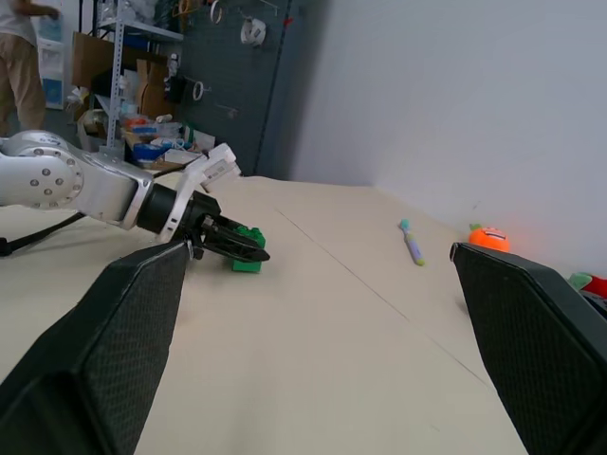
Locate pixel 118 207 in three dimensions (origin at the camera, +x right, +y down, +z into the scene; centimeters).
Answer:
(-16.0, -1.7, 33.1)

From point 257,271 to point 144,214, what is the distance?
0.450ft

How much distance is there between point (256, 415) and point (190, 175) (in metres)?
0.22

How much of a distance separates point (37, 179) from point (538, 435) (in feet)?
1.08

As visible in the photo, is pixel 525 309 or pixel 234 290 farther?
pixel 234 290

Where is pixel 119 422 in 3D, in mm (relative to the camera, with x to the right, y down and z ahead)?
(-29, 32, 61)

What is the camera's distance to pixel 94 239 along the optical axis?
39.9 cm

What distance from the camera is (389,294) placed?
448 millimetres

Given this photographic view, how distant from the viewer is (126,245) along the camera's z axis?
1.319 feet

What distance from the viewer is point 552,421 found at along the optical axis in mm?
63

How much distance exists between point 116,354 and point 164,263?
0.082 ft

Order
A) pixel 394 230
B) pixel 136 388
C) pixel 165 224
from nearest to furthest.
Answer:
pixel 136 388, pixel 165 224, pixel 394 230

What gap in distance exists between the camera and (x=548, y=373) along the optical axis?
0.209 ft

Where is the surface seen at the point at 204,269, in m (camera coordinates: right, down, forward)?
(-0.100, 0.046, 0.398)

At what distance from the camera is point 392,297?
1.457 feet

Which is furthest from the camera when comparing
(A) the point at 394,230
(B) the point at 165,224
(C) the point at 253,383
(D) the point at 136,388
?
(A) the point at 394,230

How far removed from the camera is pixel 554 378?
0.06m

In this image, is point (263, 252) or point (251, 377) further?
point (263, 252)

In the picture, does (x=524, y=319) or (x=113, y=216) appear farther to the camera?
(x=113, y=216)

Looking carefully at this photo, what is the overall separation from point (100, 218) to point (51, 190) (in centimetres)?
4.8

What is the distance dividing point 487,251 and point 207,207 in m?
0.31

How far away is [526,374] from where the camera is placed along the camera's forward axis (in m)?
0.07

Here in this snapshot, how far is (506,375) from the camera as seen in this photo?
2.97 inches
